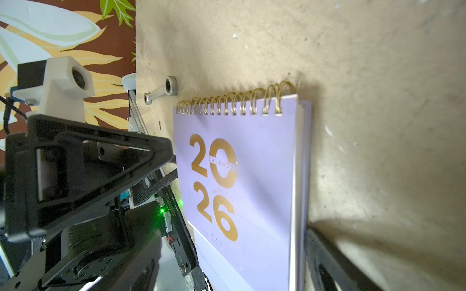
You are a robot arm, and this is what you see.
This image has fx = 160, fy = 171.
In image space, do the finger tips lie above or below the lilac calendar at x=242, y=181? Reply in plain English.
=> The finger tips appear below the lilac calendar at x=242, y=181 in the image.
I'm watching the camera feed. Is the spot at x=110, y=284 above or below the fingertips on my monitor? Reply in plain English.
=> In the picture, the spot at x=110, y=284 is below the fingertips.
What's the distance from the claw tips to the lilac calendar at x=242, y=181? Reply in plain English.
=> Distance from the fingertips to the lilac calendar at x=242, y=181: 33 mm.
